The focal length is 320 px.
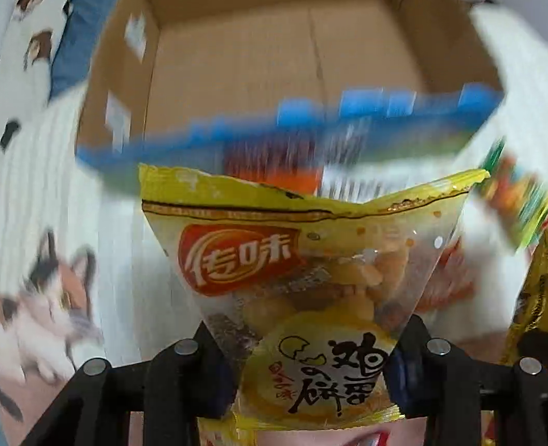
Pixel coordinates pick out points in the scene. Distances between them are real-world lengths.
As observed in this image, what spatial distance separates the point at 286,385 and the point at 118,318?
242mm

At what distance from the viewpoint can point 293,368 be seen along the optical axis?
0.268 ft

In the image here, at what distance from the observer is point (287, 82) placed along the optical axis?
0.313 m

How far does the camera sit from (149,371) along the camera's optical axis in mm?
71

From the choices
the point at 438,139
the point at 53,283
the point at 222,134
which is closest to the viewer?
the point at 222,134

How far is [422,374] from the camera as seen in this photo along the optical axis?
69 mm

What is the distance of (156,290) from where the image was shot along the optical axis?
275 mm

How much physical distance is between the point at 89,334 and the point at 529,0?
7.784 feet

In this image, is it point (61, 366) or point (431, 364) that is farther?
point (61, 366)

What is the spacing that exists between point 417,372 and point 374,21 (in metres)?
0.390

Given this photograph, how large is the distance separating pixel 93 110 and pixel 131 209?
0.106 meters

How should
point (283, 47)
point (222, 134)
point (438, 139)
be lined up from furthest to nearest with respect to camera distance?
1. point (283, 47)
2. point (438, 139)
3. point (222, 134)

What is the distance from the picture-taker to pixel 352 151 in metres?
0.245

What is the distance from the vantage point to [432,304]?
24.4 cm

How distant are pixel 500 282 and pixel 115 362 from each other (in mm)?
371

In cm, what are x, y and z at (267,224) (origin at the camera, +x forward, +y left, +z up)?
(7.2, 0.1, 0.0)

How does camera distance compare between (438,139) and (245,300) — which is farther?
(438,139)

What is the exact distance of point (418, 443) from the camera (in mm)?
226

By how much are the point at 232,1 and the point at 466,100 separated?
305mm

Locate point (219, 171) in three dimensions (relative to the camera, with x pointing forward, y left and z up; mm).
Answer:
(259, 45, 42)

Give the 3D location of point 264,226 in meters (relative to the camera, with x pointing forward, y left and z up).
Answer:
(0.072, 0.002, -0.001)

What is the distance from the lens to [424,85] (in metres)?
0.295

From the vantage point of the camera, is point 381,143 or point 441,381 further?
point 381,143
